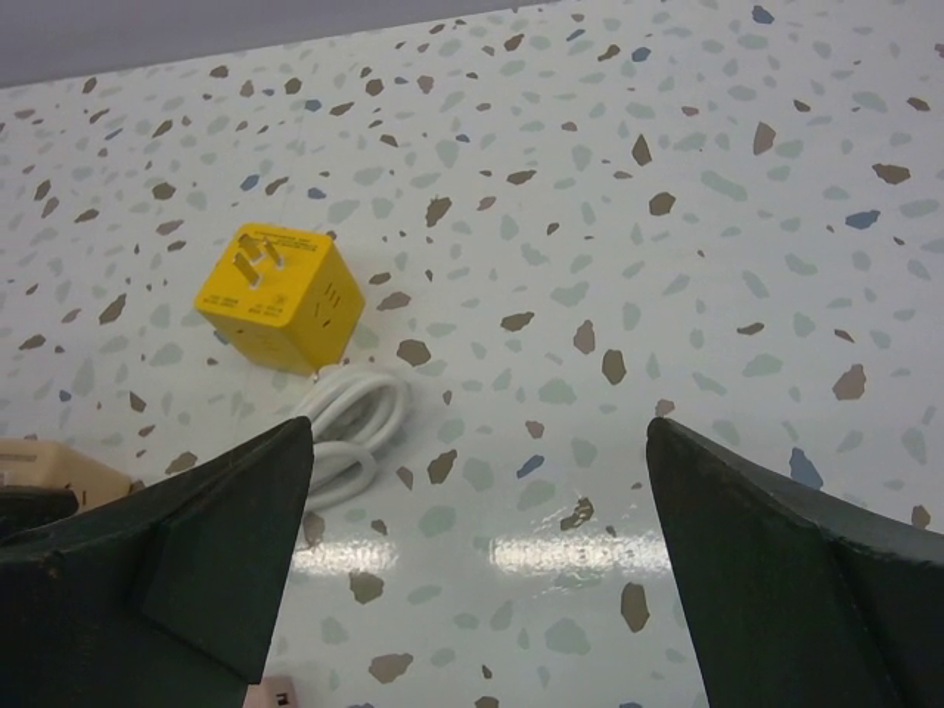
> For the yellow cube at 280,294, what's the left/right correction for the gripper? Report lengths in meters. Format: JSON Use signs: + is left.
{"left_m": 0.101}
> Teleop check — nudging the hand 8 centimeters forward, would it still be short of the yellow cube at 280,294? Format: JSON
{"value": true}
